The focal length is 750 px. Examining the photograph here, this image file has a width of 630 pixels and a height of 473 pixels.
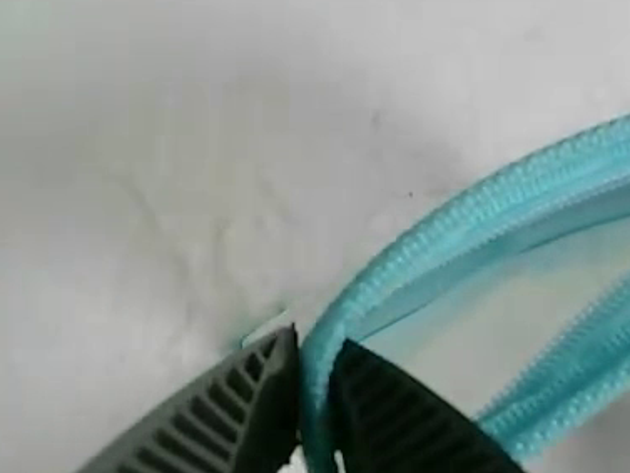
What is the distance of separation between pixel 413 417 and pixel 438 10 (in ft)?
0.85

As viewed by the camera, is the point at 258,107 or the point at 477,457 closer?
the point at 477,457

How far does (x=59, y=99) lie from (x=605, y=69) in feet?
0.78

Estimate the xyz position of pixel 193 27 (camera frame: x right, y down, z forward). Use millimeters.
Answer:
(-54, -92, 332)

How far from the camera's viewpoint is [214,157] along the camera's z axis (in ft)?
1.06

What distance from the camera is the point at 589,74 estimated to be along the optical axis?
326 millimetres

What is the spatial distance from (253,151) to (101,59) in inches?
3.10

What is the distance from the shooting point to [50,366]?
30.9 centimetres

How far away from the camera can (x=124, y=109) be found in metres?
0.33

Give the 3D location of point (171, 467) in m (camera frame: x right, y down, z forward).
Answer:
(-0.018, 0.030, 0.100)

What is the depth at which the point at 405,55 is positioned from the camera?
1.077 ft

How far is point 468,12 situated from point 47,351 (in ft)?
0.75

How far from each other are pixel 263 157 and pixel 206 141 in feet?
0.08

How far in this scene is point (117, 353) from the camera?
309 mm

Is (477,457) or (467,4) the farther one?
(467,4)

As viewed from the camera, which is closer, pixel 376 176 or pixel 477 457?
pixel 477 457

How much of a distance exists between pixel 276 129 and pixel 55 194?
0.10m

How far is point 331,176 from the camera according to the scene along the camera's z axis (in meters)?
0.32

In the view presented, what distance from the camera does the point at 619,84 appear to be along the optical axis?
0.33m

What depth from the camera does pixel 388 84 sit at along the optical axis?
1.070ft

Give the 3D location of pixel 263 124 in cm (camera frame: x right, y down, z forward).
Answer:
(-2.2, -4.8, 32.4)
